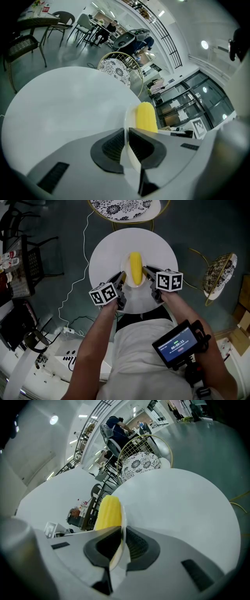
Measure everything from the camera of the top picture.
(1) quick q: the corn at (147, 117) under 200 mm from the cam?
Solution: Yes.
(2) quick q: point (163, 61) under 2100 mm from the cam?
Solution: No.
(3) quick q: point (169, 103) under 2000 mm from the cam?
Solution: No.
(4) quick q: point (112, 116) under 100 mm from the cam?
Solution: No.
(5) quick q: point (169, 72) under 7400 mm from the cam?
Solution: Yes.
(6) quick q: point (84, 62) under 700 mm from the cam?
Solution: No.
